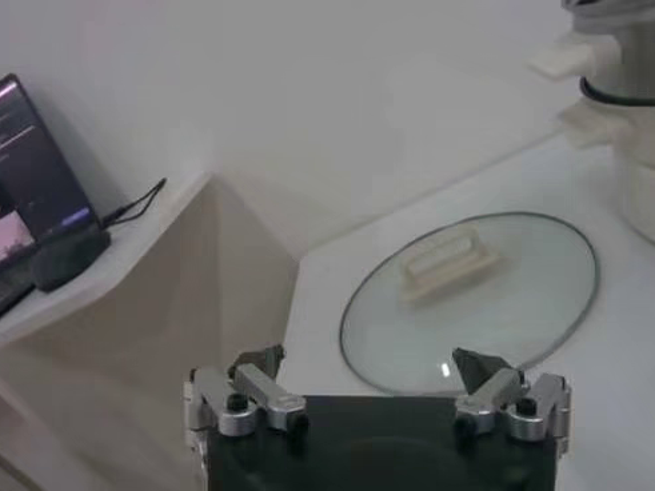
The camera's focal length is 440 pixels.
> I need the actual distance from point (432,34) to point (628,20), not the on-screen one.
0.365 m.
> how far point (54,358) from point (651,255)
1.020 m.
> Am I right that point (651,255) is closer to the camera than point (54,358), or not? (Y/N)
Y.
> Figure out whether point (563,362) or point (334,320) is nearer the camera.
Point (563,362).
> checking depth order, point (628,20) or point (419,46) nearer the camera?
Point (628,20).
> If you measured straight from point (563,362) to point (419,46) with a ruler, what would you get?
0.471 m.
